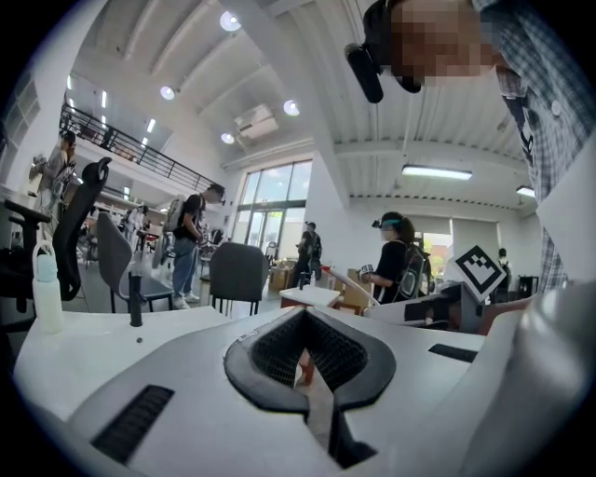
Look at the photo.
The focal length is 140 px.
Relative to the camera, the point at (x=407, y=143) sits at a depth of 4.8ft.
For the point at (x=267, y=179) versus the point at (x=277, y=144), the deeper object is the point at (x=267, y=179).
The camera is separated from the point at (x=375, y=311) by 0.5ft.
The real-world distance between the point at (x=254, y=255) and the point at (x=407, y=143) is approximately 7.7ft.
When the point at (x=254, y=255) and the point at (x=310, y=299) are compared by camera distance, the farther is the point at (x=310, y=299).
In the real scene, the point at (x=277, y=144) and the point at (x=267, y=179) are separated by 4.6ft, point to point.
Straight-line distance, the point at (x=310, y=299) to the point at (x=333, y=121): 7.1ft.
